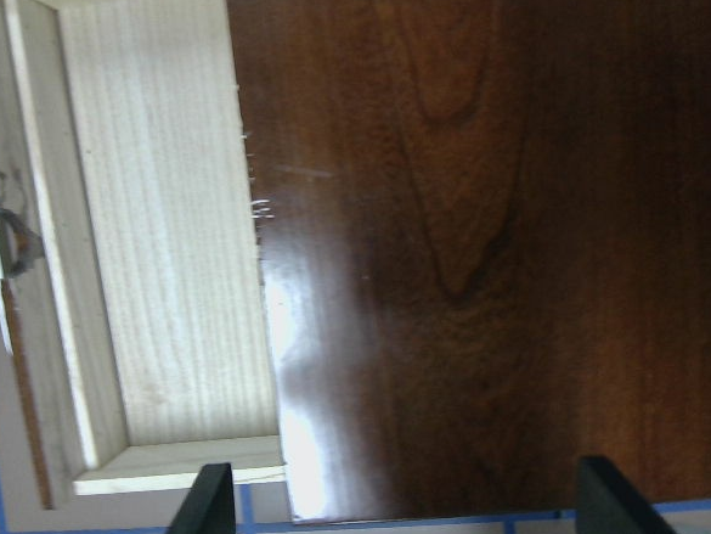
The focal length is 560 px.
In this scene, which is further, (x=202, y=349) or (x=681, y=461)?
(x=202, y=349)

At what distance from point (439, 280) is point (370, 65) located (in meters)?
0.112

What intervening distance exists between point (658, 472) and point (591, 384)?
0.193ft

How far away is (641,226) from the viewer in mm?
280

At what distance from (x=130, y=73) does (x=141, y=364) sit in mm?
197

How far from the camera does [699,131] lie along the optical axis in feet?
0.899

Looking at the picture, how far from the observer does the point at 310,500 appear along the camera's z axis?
0.298 m

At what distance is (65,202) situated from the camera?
0.364m

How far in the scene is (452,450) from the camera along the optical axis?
0.293m

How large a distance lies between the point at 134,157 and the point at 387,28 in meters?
0.199

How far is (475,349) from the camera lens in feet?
0.946

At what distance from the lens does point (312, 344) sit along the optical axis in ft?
0.955

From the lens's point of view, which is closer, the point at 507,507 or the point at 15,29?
the point at 507,507

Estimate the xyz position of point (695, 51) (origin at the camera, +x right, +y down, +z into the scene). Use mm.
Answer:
(164, -104, 271)

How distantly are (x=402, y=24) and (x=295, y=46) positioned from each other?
0.175ft

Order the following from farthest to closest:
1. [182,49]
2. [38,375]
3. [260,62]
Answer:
1. [182,49]
2. [38,375]
3. [260,62]

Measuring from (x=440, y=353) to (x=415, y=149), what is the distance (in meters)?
0.104

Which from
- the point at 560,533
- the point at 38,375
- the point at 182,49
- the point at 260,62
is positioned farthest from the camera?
the point at 560,533

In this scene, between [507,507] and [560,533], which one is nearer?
[507,507]

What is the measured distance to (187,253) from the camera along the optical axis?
0.383 metres

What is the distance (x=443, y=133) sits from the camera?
0.916 ft

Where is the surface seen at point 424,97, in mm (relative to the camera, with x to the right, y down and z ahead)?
(34, -83, 278)

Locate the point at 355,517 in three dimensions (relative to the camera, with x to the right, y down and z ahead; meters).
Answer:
(0.000, 0.133, 0.298)
